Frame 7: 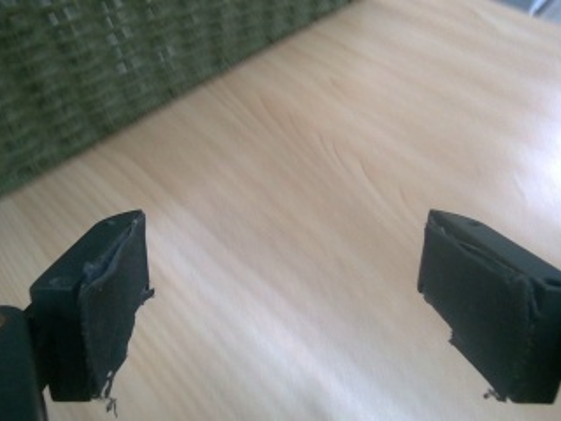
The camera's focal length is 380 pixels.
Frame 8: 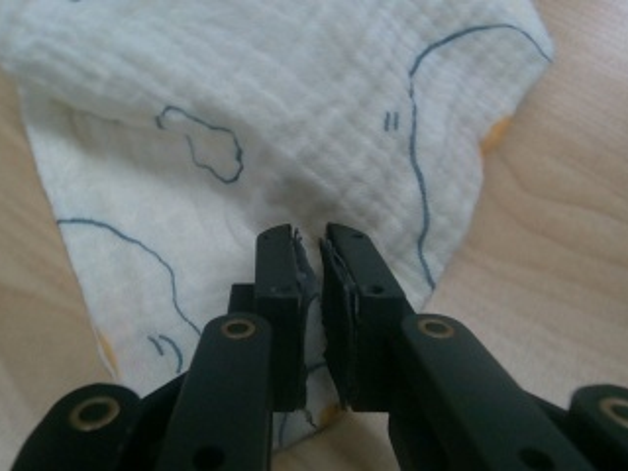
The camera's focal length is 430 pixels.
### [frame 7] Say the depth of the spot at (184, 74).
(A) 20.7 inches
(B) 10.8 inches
B

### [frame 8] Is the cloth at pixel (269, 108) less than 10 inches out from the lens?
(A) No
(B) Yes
B

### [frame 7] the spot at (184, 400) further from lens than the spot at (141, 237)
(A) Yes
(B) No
A

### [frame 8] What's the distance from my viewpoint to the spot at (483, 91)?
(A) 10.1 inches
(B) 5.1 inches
B

